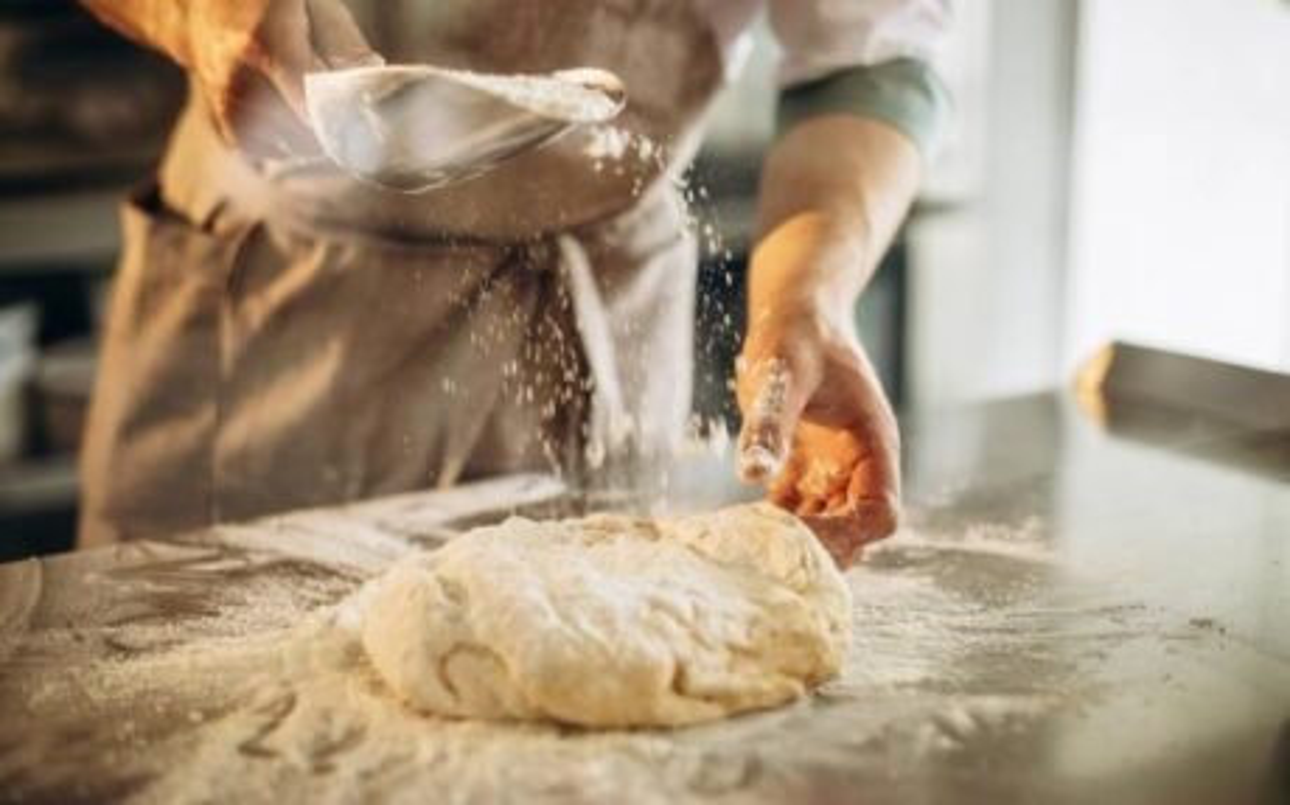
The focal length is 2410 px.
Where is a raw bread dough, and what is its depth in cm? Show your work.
Pixel: (609, 618)
Edges: (363, 635), (845, 607)
Apparent size = √((845 − 363)² + (635 − 607)²) = 483 px
Actual size ≈ 31.0 cm
Distance from the camera = focal length × actual size / apparent size = 2410 × 31.0 / 483 = 154.7 cm
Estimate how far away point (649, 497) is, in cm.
200.1
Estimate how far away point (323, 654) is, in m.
1.60
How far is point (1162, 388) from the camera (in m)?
2.24
